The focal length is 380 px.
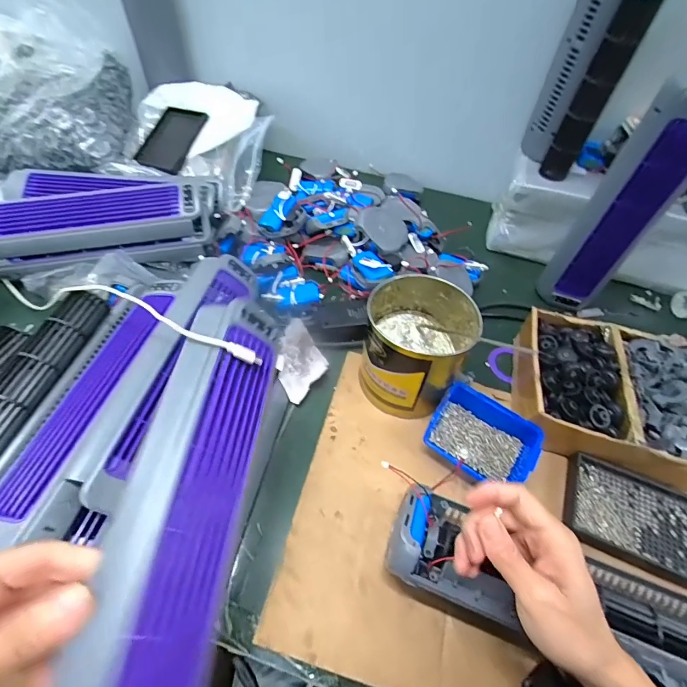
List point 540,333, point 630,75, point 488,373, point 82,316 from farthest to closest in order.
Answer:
point 630,75
point 488,373
point 540,333
point 82,316

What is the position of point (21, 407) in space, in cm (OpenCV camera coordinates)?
(-29.8, 5.9, 35.4)

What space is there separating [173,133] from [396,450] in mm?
656

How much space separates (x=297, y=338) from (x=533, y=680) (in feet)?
1.235

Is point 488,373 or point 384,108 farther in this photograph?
point 384,108

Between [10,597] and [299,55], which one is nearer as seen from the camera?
[10,597]

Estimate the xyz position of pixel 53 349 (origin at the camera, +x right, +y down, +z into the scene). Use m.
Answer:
(-0.290, 0.006, 0.382)

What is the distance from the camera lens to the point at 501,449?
17.08 inches

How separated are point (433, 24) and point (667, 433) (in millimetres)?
744

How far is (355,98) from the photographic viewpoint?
0.821 metres

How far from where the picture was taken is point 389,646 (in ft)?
1.097

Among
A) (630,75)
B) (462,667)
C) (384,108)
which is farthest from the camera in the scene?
(384,108)

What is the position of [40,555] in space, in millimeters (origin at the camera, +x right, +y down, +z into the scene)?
(-160, 112, 202)

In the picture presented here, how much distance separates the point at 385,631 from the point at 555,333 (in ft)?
1.222

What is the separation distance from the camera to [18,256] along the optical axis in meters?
0.512

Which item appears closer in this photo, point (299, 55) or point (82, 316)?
point (82, 316)

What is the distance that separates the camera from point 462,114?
712 millimetres

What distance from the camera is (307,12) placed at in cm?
76.8

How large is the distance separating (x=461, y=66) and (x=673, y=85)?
392 millimetres

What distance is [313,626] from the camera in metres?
0.339

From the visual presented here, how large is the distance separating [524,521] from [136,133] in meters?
0.824

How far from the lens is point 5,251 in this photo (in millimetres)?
502

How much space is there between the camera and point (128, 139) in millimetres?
677
